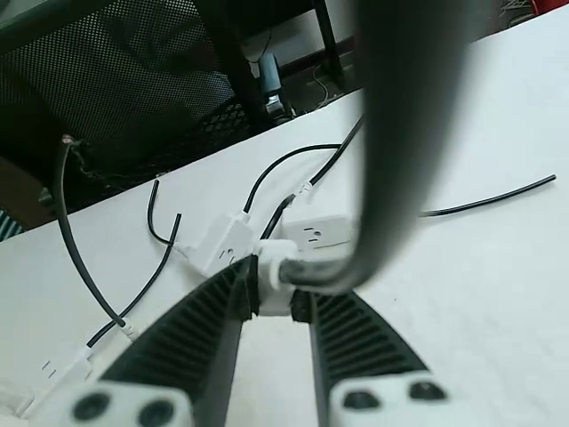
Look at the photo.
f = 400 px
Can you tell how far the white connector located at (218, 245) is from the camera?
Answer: about 28.5 centimetres
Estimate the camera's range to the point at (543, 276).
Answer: about 23.3 centimetres
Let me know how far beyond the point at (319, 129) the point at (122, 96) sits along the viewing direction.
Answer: about 16.6 centimetres
